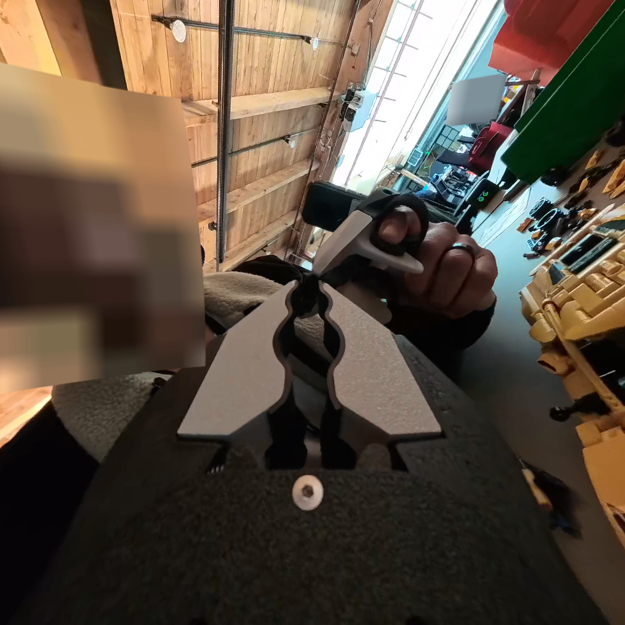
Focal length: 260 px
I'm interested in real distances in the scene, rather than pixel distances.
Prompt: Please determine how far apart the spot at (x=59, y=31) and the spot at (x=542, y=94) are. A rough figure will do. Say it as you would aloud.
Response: Two hundred twenty-eight centimetres.

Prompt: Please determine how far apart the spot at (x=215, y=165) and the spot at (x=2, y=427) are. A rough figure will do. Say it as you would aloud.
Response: Three hundred eighty-two centimetres.

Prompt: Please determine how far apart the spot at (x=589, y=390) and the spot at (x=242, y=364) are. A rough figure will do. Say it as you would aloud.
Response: Seventeen centimetres.

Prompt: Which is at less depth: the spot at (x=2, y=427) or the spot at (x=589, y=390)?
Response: The spot at (x=589, y=390).

